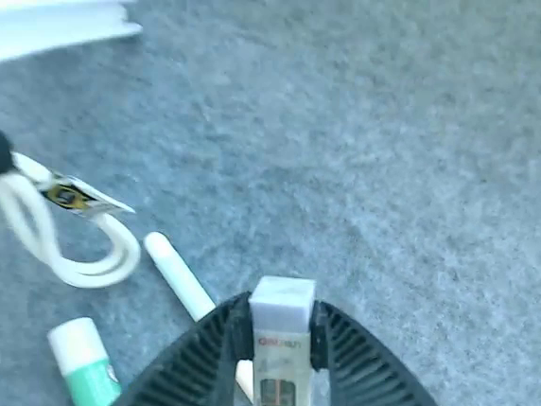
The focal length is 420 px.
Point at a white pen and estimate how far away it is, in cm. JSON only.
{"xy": [181, 279], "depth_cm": 20.5}
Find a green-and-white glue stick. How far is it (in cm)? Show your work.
Position in the image: (81, 369)
Edge pixels: (64, 379), (108, 361)
Size in pixels = sqrt((108 - 64)^2 + (379 - 361)^2) = 48 px
Actual size ≈ 2.1 cm
Depth = focal length * actual size / size in pixels = 420 * 2.1 / 48 = 18.4 cm
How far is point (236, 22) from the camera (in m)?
0.250
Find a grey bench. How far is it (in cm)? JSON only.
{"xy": [445, 170], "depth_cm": 22.7}
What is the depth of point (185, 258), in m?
0.216
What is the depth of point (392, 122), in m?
0.235
